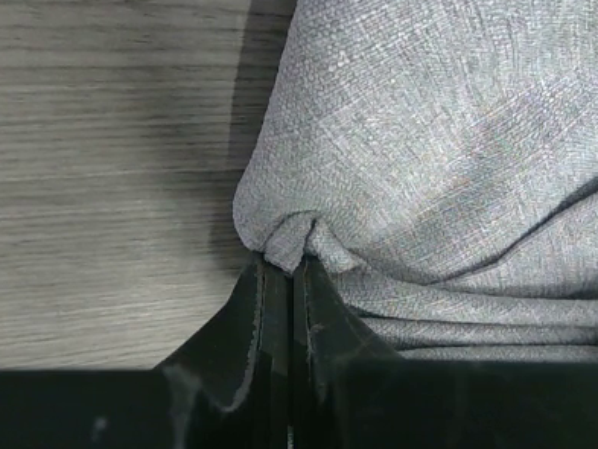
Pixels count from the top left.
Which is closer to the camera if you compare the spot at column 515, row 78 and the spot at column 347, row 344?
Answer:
spot at column 347, row 344
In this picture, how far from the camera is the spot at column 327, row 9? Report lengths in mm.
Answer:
107
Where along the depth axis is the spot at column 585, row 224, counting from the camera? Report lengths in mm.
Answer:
167
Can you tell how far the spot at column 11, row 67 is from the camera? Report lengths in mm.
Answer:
101
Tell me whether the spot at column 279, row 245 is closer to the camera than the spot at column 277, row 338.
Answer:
No.
